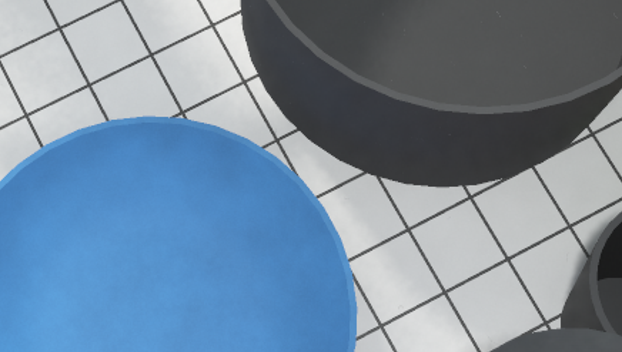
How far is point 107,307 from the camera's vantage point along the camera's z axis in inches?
23.48

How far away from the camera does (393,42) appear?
2.099ft

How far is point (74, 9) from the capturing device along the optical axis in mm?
642

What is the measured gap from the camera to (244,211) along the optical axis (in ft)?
1.979

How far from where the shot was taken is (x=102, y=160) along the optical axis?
0.598m

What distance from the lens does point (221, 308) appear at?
1.964ft

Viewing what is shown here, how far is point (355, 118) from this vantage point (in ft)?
1.828

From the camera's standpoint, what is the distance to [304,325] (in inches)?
23.14
